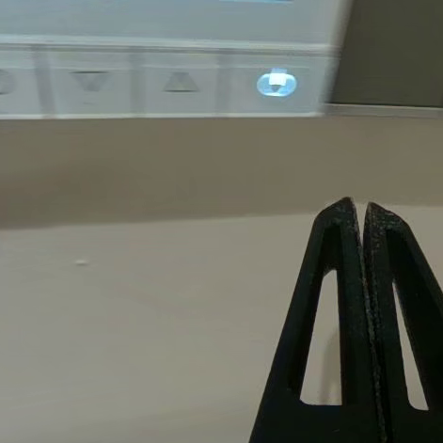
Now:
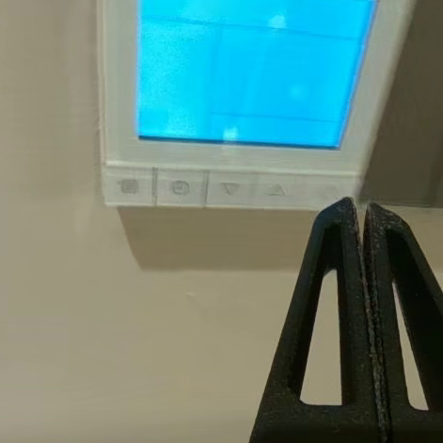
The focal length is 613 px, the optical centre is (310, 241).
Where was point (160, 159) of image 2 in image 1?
out of view
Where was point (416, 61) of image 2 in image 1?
out of view
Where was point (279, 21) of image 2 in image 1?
out of view
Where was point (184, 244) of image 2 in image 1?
[49, 183]
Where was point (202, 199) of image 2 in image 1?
[43, 104]
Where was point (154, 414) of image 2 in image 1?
[62, 417]
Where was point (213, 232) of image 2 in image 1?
[95, 163]
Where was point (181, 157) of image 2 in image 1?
out of view
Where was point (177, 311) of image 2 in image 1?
[62, 285]
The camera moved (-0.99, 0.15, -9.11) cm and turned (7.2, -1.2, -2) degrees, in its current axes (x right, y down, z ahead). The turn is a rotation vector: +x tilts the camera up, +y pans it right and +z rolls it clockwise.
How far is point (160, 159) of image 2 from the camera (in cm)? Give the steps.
Match in image 1: out of view, so can't triangulate
Estimated depth ≈ 19.5 cm
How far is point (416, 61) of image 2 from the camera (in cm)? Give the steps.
Match in image 1: out of view, so can't triangulate
Estimated depth ≈ 19.4 cm
